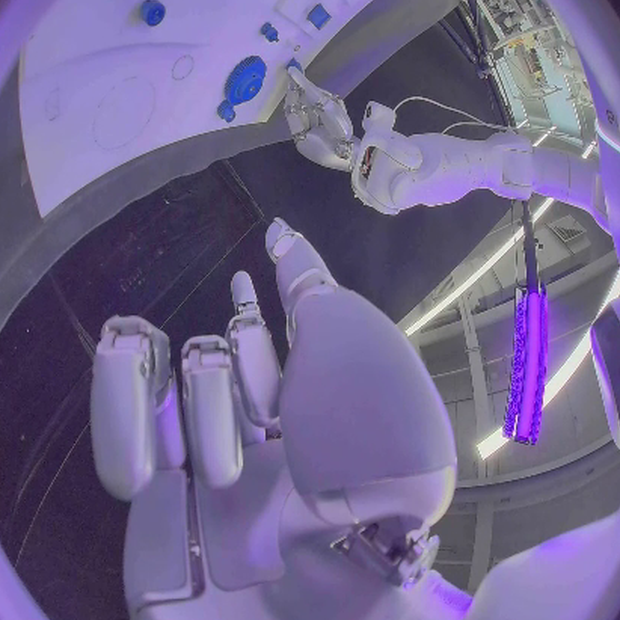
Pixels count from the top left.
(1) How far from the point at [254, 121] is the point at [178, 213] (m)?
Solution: about 0.527 m
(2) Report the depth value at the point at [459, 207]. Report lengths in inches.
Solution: about 41.2 in
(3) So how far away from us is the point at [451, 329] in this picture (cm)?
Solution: about 255.3 cm
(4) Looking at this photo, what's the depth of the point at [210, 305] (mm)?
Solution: about 761 mm
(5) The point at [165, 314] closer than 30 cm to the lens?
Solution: no
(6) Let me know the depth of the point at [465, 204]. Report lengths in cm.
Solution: about 103.8 cm
